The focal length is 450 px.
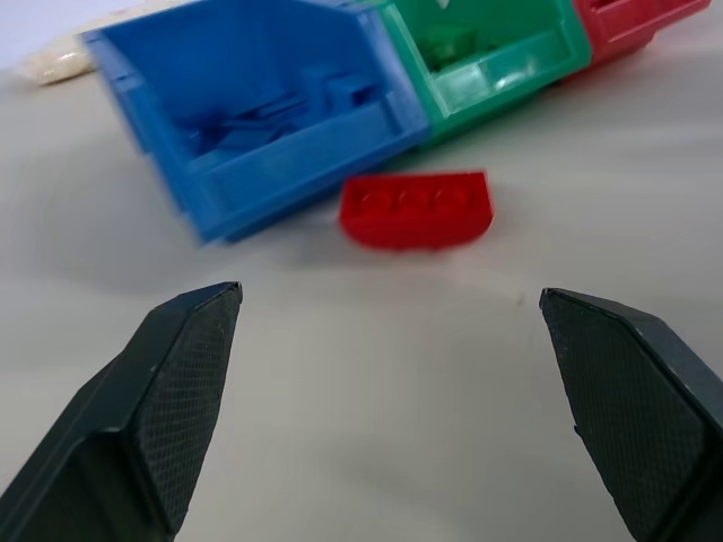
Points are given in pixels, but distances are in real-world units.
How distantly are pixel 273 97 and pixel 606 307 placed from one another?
0.921 feet

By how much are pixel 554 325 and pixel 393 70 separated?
157mm

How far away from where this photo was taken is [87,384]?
2.45 inches

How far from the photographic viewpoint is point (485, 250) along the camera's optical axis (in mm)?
190

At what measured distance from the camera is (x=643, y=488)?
0.219 ft

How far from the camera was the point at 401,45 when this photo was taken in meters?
0.210

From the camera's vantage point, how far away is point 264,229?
0.228m

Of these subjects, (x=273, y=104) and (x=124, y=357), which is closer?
(x=124, y=357)

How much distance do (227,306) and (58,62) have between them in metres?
0.614

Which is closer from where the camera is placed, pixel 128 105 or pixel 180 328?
pixel 180 328

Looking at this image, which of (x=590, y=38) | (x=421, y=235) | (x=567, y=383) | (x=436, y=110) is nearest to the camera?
(x=567, y=383)

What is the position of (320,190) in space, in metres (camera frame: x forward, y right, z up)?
(0.201, -0.018, 0.037)

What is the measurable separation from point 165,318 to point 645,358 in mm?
76

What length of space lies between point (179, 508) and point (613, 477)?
0.232ft

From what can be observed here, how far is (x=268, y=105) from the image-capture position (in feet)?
0.971

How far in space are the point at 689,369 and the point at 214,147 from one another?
27.0 cm

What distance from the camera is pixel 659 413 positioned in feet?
0.209

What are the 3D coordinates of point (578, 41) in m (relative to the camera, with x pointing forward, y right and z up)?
(0.246, 0.122, 0.131)

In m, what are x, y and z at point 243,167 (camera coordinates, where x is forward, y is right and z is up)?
(0.188, -0.050, 0.045)

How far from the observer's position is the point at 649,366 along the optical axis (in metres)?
0.066

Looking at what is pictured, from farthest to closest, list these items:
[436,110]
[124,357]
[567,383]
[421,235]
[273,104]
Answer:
[273,104] → [436,110] → [421,235] → [567,383] → [124,357]

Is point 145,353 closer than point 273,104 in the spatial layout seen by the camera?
Yes

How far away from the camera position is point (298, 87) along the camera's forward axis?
0.287m
